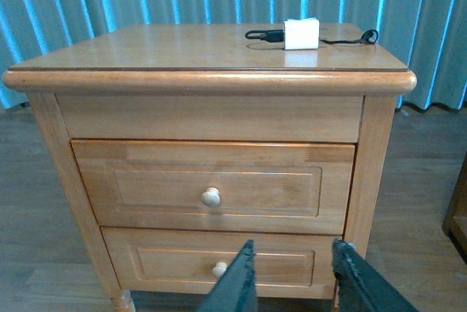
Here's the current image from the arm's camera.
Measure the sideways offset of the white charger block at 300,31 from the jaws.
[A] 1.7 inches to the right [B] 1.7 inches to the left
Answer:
[A]
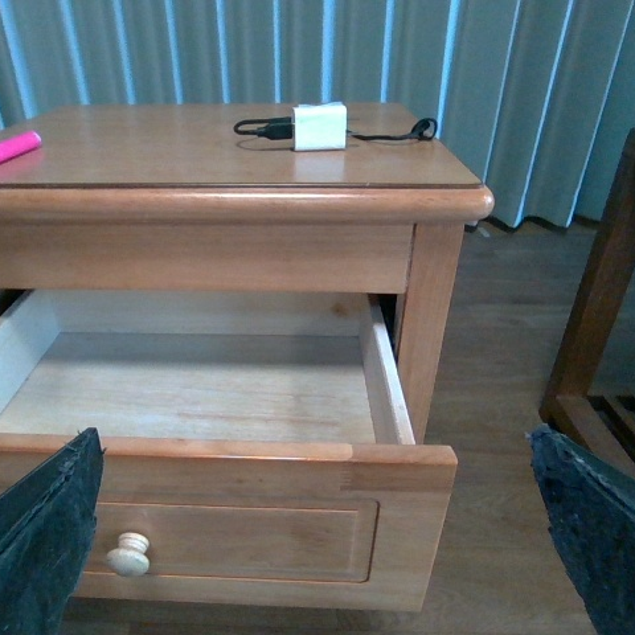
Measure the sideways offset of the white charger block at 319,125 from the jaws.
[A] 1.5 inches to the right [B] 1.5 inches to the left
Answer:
[A]
